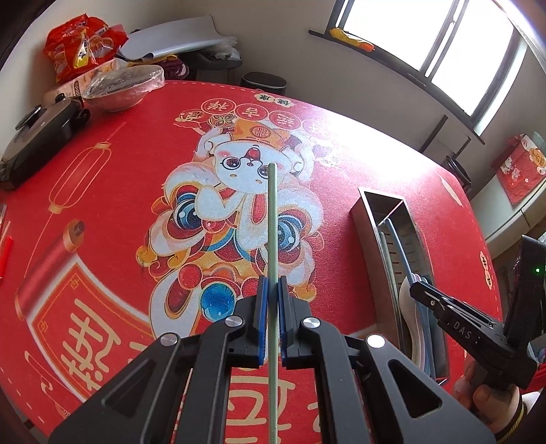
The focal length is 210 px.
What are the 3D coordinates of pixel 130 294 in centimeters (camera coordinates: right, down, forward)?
(-14.0, 6.7, 16.7)

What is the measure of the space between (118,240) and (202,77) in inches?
43.99

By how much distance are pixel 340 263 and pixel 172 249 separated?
191 mm

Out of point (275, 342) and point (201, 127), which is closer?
point (275, 342)

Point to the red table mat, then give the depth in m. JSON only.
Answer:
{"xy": [113, 191], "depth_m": 0.221}

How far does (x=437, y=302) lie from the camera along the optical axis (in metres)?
0.14

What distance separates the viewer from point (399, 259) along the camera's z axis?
10.45 inches

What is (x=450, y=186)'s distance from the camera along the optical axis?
478 millimetres

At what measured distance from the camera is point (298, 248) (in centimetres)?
24.0

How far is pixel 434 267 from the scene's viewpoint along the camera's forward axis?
278 millimetres

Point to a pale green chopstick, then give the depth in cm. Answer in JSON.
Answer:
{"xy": [272, 219], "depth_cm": 14.6}

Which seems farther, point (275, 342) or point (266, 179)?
point (266, 179)

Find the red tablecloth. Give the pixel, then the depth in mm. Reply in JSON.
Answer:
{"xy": [369, 143], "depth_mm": 438}

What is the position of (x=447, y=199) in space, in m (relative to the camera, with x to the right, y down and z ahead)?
(0.486, -0.075, 0.423)

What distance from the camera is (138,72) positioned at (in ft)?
1.02

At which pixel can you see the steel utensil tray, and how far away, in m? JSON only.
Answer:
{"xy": [370, 222], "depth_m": 0.235}

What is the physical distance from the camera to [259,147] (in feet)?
1.07

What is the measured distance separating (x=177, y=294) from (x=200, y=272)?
0.03 m

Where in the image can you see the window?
[427,41]

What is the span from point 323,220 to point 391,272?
0.385 feet

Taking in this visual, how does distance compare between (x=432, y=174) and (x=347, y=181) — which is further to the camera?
(x=432, y=174)

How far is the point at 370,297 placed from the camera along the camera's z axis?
224 millimetres
